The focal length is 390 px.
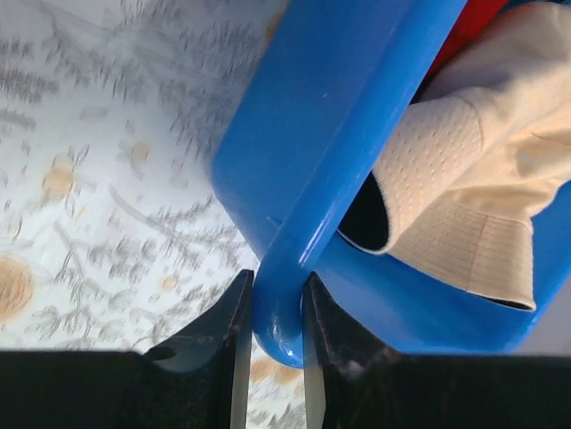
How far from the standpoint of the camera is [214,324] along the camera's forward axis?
0.301 ft

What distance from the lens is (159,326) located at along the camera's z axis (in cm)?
26.3

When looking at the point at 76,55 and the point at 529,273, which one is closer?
the point at 76,55

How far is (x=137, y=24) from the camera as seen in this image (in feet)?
0.61

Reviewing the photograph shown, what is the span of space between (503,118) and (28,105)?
8.55 inches

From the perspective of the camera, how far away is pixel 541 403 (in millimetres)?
31

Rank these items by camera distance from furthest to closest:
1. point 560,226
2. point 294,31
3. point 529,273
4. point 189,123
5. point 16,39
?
point 560,226
point 529,273
point 189,123
point 294,31
point 16,39

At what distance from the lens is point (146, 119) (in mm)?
205

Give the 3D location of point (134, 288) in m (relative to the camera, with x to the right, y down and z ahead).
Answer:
(-0.095, 0.047, 0.241)

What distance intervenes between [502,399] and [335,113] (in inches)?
4.92

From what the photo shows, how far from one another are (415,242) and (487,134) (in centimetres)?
12.7

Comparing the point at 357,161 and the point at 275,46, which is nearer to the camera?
the point at 357,161

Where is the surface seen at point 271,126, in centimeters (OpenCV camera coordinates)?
(-0.6, -4.0, 17.8)

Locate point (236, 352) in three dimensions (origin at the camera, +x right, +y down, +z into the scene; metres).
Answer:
(-0.009, 0.027, 0.073)

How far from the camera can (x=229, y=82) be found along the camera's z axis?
0.22m

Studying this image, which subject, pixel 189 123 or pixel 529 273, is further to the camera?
pixel 529 273

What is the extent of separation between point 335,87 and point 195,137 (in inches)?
4.07

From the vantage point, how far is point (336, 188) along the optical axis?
0.387 ft

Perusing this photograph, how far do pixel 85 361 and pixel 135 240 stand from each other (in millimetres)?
208

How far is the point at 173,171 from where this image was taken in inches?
8.86

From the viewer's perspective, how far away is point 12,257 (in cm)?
19.4

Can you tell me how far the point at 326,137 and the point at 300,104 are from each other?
0.03 meters

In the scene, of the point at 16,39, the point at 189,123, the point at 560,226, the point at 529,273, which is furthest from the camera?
the point at 560,226
